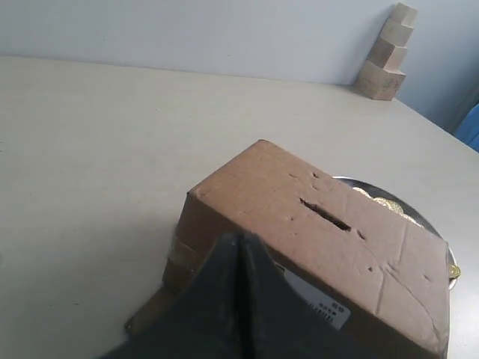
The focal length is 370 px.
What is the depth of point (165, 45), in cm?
69.9
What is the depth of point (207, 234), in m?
0.269
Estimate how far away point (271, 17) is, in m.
0.779
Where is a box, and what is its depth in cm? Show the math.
Pixel: (371, 269)
Edges: (187, 194), (448, 298)
Size in pixels = sqrt((448 - 187)^2 + (298 - 194)^2) = 281 px
Real size ≈ 20.0 cm
Depth = focal length * real size / size in pixels = 370 * 20.0 / 281 = 26.3 cm
